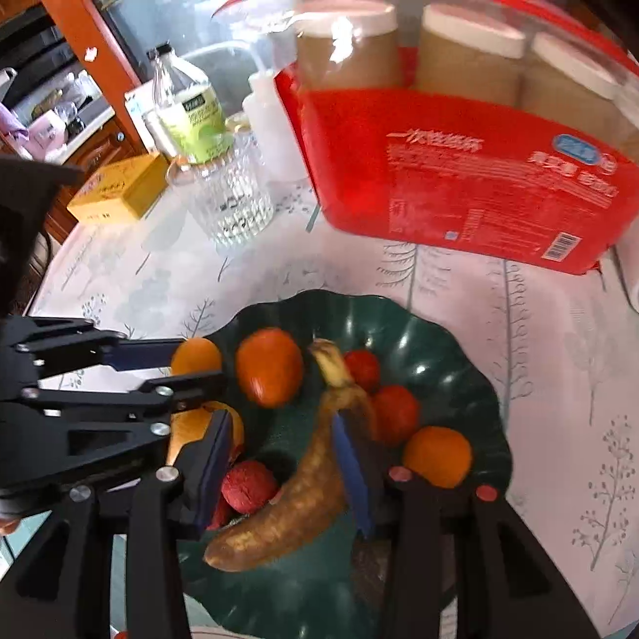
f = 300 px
In this image, the depth of the large orange at pixel [269, 366] is roughly 16.4 cm.
For the large orange at pixel [269, 366], the width is 3.9 cm.
The segment joining the large orange at pixel [269, 366] and the banana at pixel [304, 492] has a length of 7.0 cm.
Seen from the camera, the banana at pixel [304, 492] lies at a depth of 13.4 cm.
